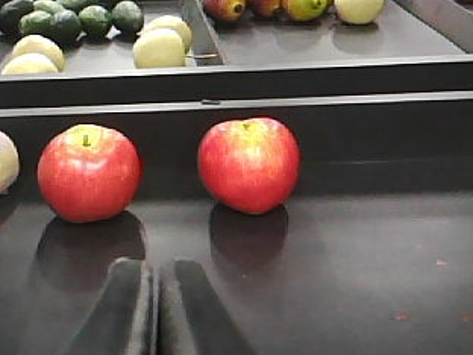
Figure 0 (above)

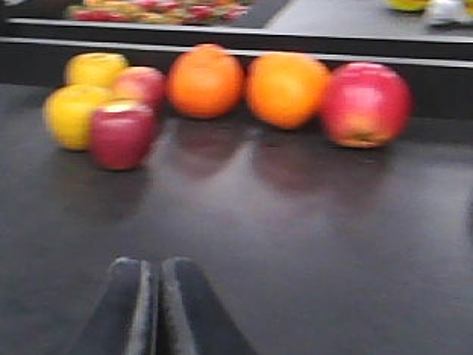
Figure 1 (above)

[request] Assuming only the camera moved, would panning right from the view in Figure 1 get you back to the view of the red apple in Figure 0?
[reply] Yes.
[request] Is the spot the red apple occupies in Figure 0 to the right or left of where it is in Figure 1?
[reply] Left.
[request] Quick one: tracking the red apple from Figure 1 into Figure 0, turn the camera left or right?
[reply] Left.
